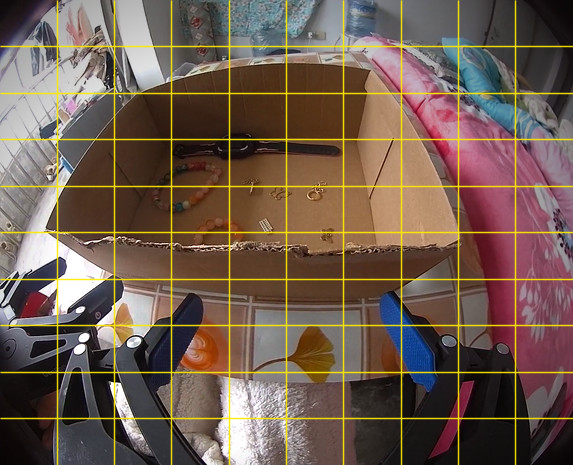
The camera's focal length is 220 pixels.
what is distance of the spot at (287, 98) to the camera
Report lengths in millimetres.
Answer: 229mm
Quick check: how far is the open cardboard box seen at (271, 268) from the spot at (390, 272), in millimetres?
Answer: 64mm
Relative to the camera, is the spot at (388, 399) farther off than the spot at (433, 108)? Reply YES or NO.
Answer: YES
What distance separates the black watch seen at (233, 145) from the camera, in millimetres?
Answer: 259mm
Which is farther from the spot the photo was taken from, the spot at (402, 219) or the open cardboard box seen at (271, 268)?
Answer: the spot at (402, 219)
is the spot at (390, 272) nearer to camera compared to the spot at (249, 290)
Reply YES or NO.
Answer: YES
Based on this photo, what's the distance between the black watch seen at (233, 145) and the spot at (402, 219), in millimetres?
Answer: 219mm
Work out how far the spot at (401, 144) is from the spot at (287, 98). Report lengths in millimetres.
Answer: 156mm
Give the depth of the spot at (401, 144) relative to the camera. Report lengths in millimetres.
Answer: 144mm
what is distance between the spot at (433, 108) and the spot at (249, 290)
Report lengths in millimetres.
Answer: 440mm
